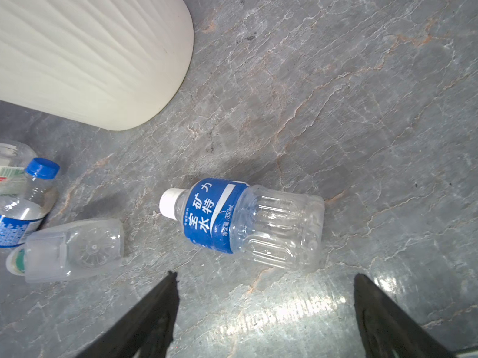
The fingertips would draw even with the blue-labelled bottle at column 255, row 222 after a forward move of 0.075 m.
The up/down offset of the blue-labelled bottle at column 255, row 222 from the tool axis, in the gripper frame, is 0.028 m down.
